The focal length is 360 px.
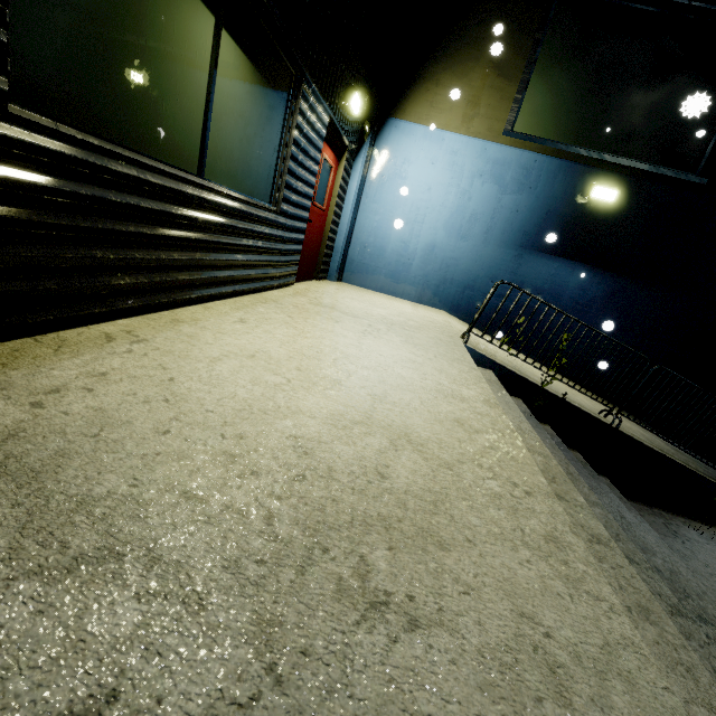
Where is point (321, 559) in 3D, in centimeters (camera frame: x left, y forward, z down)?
(10, 102, 57)

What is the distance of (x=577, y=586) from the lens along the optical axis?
117 centimetres

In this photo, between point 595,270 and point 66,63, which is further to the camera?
point 595,270

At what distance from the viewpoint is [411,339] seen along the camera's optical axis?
4.24 meters

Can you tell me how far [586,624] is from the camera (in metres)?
1.04

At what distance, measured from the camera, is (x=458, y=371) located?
133 inches

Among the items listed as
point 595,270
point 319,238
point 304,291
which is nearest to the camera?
point 304,291

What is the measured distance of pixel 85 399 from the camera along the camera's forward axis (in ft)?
4.74

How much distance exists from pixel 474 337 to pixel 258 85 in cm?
481

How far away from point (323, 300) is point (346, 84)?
10.9ft

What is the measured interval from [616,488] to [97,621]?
6241mm

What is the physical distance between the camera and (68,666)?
659 mm

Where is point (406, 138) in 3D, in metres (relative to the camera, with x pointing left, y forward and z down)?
(-1.02, 7.50, -4.60)

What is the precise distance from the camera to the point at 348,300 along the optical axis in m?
5.92

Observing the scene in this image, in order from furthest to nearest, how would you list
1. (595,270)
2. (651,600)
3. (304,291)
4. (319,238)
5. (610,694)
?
(595,270) → (319,238) → (304,291) → (651,600) → (610,694)

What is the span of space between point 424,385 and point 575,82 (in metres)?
7.88

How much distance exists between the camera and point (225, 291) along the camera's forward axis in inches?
144

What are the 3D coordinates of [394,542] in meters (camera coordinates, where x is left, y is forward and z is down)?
(-0.12, 1.15, 0.59)

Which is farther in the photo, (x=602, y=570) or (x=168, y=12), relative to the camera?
(x=168, y=12)

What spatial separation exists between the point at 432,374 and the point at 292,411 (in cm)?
161

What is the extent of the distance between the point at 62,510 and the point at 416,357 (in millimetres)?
2916

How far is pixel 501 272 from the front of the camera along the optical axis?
7.88m

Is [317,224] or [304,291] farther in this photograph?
[317,224]
